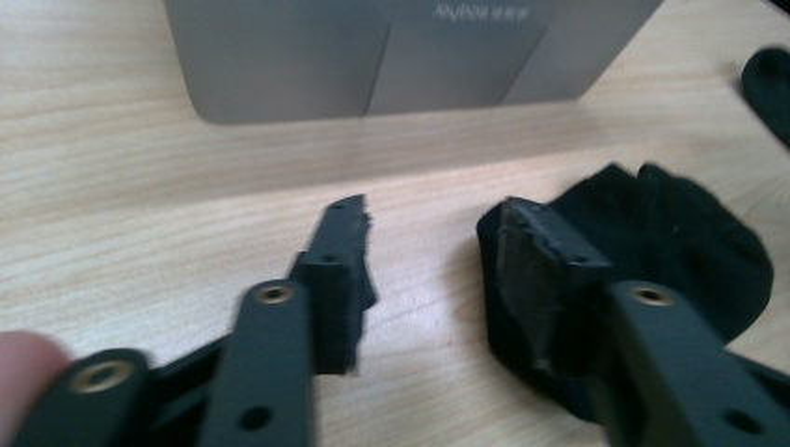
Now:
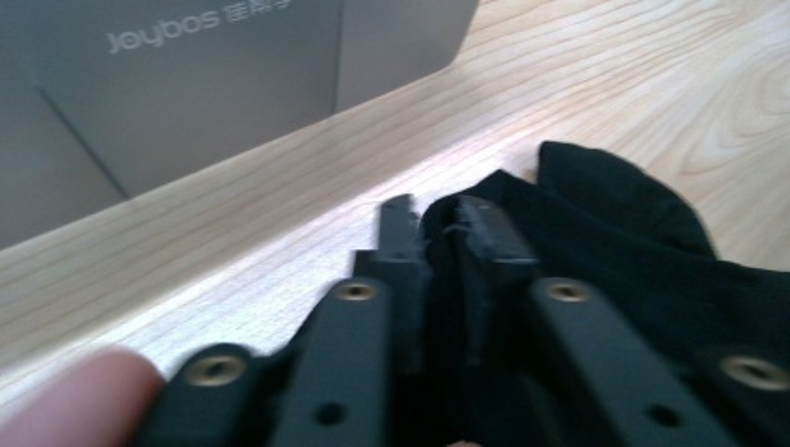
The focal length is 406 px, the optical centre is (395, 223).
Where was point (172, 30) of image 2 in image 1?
[462, 14]
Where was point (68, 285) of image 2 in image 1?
[323, 156]
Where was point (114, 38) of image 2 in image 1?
[437, 9]
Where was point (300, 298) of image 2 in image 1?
[466, 208]
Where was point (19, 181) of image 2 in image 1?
[334, 79]
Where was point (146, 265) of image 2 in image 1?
[370, 159]
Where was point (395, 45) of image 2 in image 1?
[555, 70]
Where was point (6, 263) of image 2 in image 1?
[289, 132]
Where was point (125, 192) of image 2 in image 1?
[366, 110]
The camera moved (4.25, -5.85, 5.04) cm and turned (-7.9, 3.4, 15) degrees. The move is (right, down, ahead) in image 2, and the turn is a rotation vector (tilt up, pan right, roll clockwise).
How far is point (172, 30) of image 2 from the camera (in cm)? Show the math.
Match in image 1: (462, 14)
Lens distortion: small
Without the rotation = (462, 14) rotated by (7.9, -3.4, -15) degrees = (374, -69)
Disparity in x = 374 - 172 = 202 px
Pixels from centre = 374 - 395 = -21 px
Depth = (focal length * move right - pixels from centre * move ahead) / disparity = (406 * 4.25 - (-21) * 5.04) / 202 = (1725.5 - (-105.84)) / 202 = 1831.34 / 202 = 9.1 cm
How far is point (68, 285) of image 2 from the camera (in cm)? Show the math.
Match in image 1: (323, 156)
Lens distortion: small
Without the rotation = (323, 156) rotated by (7.9, -3.4, -15) degrees = (272, 121)
Disparity in x = 272 - 68 = 204 px
Pixels from centre = 272 - 395 = -123 px
Depth = (focal length * move right - pixels from centre * move ahead) / disparity = (406 * 4.25 - (-123) * 5.04) / 204 = (1725.5 - (-619.92)) / 204 = 2345.42 / 204 = 11.5 cm
